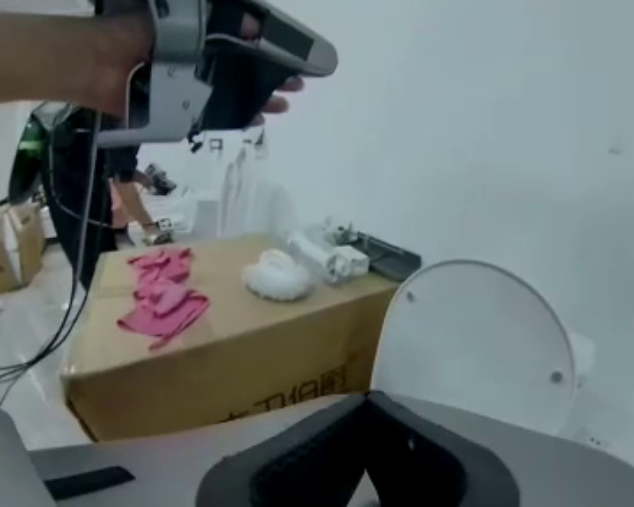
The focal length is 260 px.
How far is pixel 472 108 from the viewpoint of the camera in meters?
0.51

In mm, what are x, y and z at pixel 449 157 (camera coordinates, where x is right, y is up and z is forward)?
(318, 240, 579)

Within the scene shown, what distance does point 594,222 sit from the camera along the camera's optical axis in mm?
326

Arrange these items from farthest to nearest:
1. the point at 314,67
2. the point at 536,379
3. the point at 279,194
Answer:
1. the point at 279,194
2. the point at 536,379
3. the point at 314,67

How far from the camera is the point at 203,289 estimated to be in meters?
0.60

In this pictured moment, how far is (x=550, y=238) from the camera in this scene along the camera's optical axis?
40.1 cm

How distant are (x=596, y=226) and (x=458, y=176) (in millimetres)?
321

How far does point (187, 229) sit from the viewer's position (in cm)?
184.7

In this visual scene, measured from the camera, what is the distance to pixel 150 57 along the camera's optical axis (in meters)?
0.13

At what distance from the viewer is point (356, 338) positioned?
2.046 feet

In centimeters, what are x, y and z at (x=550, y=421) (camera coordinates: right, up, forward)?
(31.4, -23.5, 24.1)

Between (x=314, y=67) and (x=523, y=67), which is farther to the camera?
(x=523, y=67)

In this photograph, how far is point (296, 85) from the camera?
21.4 centimetres

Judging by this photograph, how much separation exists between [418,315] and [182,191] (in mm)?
2870

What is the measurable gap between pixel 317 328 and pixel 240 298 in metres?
0.18

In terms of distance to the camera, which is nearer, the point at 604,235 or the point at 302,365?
the point at 604,235

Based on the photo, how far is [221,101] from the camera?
0.646ft

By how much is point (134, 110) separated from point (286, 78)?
0.366 ft

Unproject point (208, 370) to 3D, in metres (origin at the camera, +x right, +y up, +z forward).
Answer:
(-0.193, -0.201, 0.434)

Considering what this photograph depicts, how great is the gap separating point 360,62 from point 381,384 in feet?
3.25

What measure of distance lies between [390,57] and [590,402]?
104.1cm

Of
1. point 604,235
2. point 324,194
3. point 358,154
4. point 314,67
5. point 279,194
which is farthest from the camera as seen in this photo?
point 279,194

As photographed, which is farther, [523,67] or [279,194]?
[279,194]
